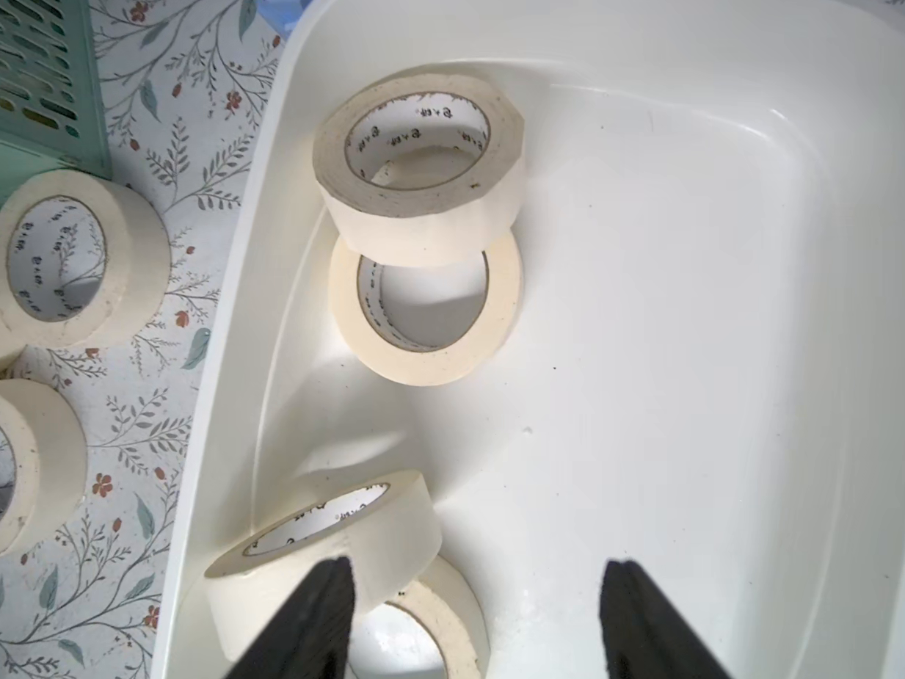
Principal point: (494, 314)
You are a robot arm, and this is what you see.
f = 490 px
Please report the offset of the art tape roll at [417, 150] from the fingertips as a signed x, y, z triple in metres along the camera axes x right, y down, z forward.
(-0.043, -0.143, 0.218)
